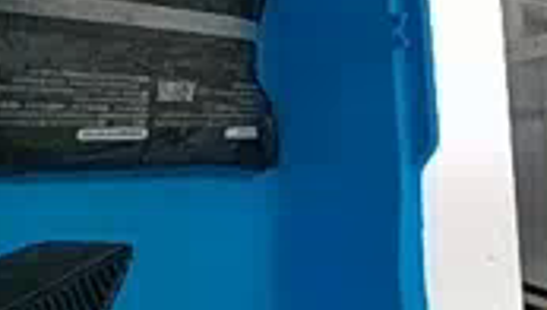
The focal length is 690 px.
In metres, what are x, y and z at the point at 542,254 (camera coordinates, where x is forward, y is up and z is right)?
(1.930, -0.289, 0.775)

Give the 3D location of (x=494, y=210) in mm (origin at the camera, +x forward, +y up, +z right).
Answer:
(420, -35, 139)

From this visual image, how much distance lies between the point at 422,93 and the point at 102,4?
121mm

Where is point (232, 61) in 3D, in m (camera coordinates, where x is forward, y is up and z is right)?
(0.260, 0.035, -0.015)

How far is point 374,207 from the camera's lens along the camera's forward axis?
0.874ft

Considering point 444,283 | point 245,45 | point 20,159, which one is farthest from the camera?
point 444,283

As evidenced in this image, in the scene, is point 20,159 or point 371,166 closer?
point 20,159

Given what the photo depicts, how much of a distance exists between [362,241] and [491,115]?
20.0cm

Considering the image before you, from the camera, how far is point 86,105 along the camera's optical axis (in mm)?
224

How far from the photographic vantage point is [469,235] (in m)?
0.40

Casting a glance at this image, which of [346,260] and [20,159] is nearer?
[20,159]

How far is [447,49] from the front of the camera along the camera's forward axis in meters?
0.41

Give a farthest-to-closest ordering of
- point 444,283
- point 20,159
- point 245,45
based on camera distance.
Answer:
1. point 444,283
2. point 245,45
3. point 20,159

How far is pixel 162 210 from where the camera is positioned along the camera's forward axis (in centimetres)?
27.4

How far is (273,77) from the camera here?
0.31 meters

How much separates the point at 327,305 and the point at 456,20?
0.22 meters

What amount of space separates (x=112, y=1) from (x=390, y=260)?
5.34 inches

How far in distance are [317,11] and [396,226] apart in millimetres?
97

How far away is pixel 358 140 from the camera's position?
0.27 meters

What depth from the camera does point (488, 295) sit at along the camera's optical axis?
411 millimetres

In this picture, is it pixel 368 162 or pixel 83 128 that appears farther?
pixel 368 162

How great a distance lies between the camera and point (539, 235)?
193.1 cm
